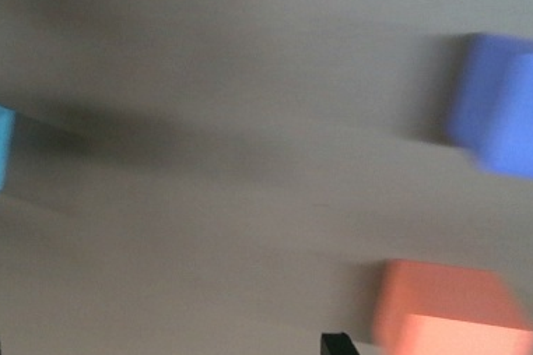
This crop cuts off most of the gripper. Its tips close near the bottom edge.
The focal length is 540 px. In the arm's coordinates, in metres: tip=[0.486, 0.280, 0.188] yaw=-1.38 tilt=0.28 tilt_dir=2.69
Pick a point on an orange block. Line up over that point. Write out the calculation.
Orange block: at (453, 334)
Going straight down, the gripper lands at: (228, 143)
Offset right in the picture ~ 0.134 m
Offset up in the picture ~ -0.089 m
Picture right, in the arm's axes = (cos(yaw), sin(yaw)) = (cos(-1.38), sin(-1.38)) = (0.190, -0.982)
Picture up, in the arm's axes = (-sin(yaw), cos(yaw)) = (0.982, 0.190)
Move = offset right * picture right + offset up * picture up = 0.134 * (0.190, -0.982) + (-0.089) * (0.982, 0.190) = (-0.062, -0.148) m
Goal = tip + move = (0.486, 0.280) + (-0.062, -0.148) = (0.424, 0.132) m
Distance to move = sqrt((-0.062)**2 + (-0.148)**2) = 0.160 m
Already lined up (within 0.02 m)? 0.160 >= 0.02, so no
